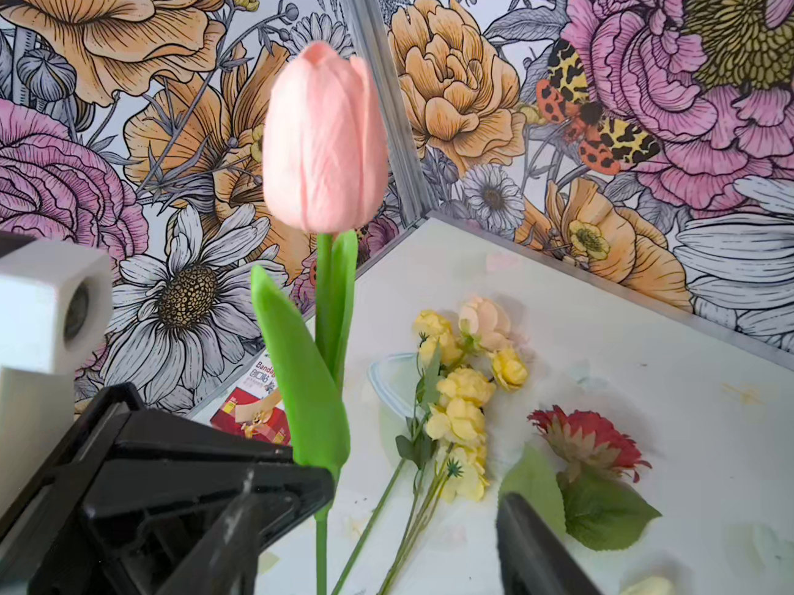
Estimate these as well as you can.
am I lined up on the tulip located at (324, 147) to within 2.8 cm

nope

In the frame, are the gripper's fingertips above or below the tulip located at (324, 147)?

below

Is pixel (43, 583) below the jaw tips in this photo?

yep

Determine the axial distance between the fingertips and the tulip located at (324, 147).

5.1 cm

